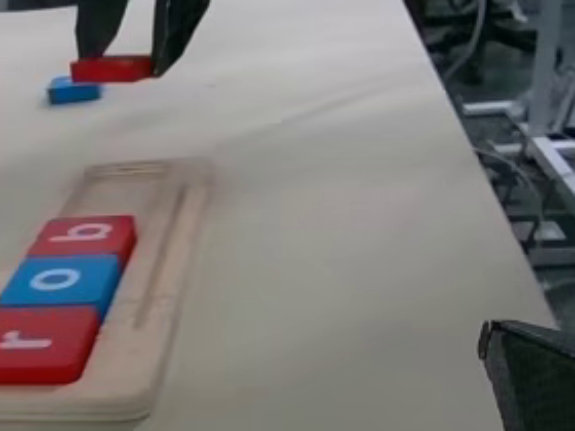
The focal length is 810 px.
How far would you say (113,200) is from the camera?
296 millimetres

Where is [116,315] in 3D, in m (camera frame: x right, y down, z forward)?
(-0.046, 0.027, 0.211)

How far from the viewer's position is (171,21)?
35.2 cm

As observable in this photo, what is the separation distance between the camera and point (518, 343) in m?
0.095

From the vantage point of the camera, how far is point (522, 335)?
9.5 cm

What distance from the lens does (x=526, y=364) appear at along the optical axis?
3.66 inches

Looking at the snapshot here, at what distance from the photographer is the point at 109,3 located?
36.2 centimetres

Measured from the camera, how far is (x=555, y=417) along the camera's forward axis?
0.087 meters

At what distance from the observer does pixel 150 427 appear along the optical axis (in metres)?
0.178

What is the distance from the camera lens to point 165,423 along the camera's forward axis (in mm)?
180
